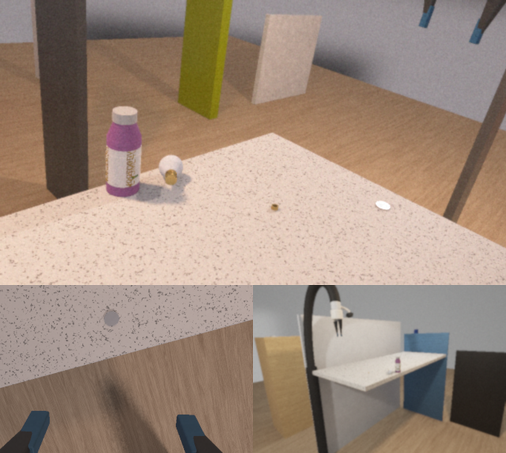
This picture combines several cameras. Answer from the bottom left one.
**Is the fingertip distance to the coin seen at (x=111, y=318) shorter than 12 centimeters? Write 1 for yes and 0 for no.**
0

